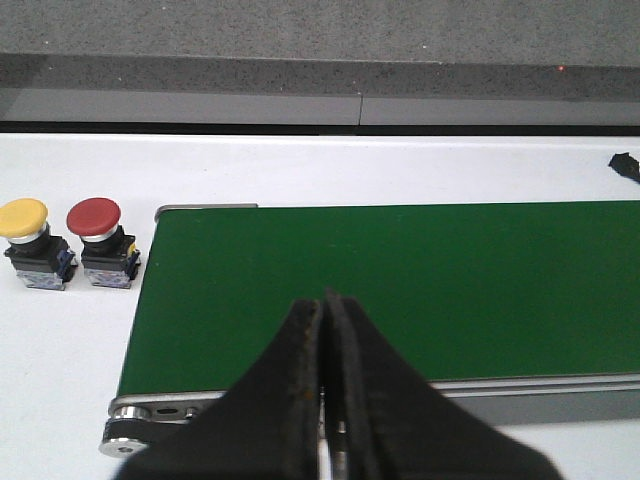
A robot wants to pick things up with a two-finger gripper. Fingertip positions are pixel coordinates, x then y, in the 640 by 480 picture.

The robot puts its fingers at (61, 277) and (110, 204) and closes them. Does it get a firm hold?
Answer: Yes

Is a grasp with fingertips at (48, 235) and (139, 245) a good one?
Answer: No

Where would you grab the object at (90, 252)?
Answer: [[82, 282], [122, 205]]

